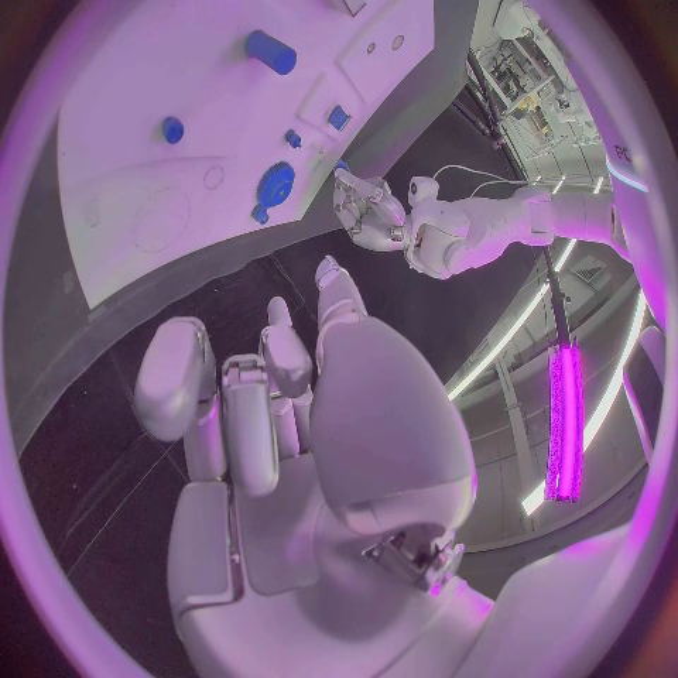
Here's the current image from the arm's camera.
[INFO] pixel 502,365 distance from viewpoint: 1931 mm
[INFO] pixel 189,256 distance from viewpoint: 209 mm
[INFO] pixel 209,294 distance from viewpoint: 622 mm
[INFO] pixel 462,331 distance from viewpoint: 1049 mm
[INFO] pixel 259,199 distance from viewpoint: 223 mm
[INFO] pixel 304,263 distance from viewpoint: 880 mm
